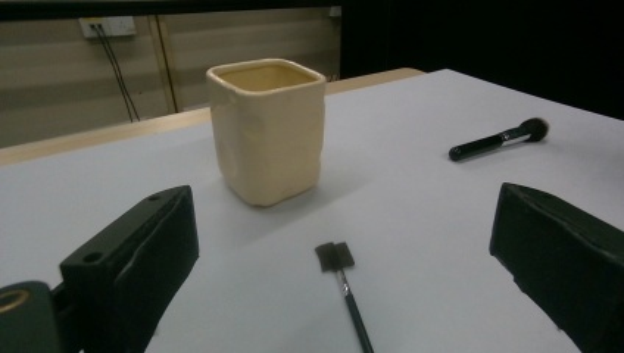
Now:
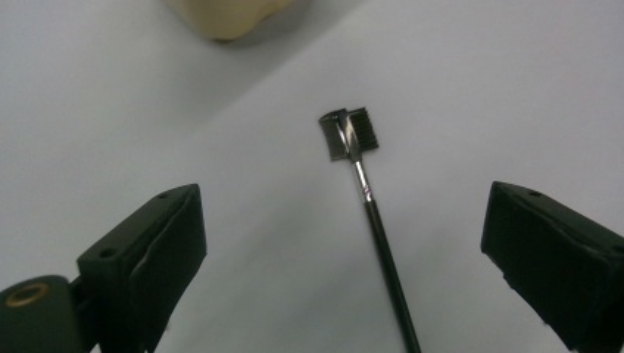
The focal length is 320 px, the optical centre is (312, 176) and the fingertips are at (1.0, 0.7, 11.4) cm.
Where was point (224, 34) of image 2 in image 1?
[261, 201]
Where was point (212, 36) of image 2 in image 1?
[254, 202]
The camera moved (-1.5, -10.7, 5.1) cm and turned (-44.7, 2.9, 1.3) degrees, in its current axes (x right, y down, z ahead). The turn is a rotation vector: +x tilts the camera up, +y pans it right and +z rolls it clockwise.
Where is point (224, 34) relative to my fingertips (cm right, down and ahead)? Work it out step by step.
Match in image 1: (261, 201)
Lens distortion: small
With the camera's turn undone = (261, 201) rotated by (44.7, -2.9, -1.3) degrees = (222, -94)
Shift in y = -94 − 34 = -128 px
Pixels from centre = -94 − 176 = -270 px
Depth = (focal length × move down − pixels from centre × move ahead) / shift = (320 × (-10.7) − (-270) × 5.1) / (-128) = (-3424 − (-1377)) / (-128) = -2047 / (-128) = 16.0 cm
Right of the camera = (x − centre x) × depth / focal length = (224 − 312) × 16.0 / 320 = -4.4 cm
Down from the camera = (y − centre y) × depth / focal length = (34 − 176) × 16.0 / 320 = -7.1 cm
Offset = (right, down, depth) − fingertips = (-4.4, -7.1, 16.0) − (1.0, 0.7, 11.4) = (-5.4, -7.8, 4.6) cm
If I closed now, would that point be between the fingertips? no
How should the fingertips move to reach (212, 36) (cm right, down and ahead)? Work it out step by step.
Match in image 1: (254, 202)
Lens distortion: small
With the camera's turn undone = (254, 202) rotated by (44.7, -2.9, -1.3) degrees = (213, -92)
Shift in y = -92 − 36 = -128 px
Pixels from centre = -92 − 176 = -268 px
Depth = (focal length × move down − pixels from centre × move ahead) / shift = (320 × (-10.7) − (-268) × 5.1) / (-128) = (-3424 − (-1366.8)) / (-128) = -2057.2 / (-128) = 16.1 cm
Right of the camera = (x − centre x) × depth / focal length = (212 − 312) × 16.1 / 320 = -5.0 cm
Down from the camera = (y − centre y) × depth / focal length = (36 − 176) × 16.1 / 320 = -7.0 cm
Offset = (right, down, depth) − fingertips = (-5.0, -7.0, 16.1) − (1.0, 0.7, 11.4) = (-6.0, -7.7, 4.7) cm
If I closed now, would that point be between the fingertips? no
